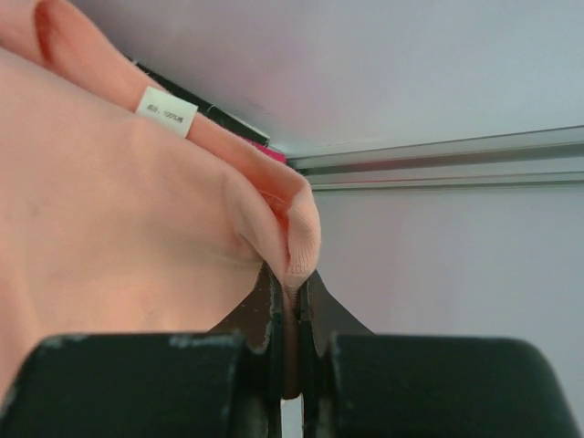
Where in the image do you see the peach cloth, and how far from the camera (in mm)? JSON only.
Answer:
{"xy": [136, 228], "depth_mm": 160}

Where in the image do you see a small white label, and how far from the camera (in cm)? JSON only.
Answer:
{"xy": [166, 112], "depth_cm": 15.1}

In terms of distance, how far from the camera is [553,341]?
0.681ft

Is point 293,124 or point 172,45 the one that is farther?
point 293,124

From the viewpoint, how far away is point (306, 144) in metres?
0.326

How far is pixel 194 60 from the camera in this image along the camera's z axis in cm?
22.2

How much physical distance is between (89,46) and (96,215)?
0.072m

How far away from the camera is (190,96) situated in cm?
26.6

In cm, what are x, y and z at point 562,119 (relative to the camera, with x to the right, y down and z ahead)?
(15.3, -6.0, 20.3)

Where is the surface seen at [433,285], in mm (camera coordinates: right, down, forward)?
(101, 45, 260)

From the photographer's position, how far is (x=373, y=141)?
11.44 inches

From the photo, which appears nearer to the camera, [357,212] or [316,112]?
[316,112]

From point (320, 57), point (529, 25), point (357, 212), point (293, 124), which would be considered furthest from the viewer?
point (357, 212)

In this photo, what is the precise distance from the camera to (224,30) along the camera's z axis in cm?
18.7

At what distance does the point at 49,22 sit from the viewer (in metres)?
0.150

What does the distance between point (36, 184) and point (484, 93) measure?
0.742 ft

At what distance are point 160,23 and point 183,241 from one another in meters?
0.122

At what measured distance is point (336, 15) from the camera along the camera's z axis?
0.523 ft

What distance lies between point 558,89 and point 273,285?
0.177 metres
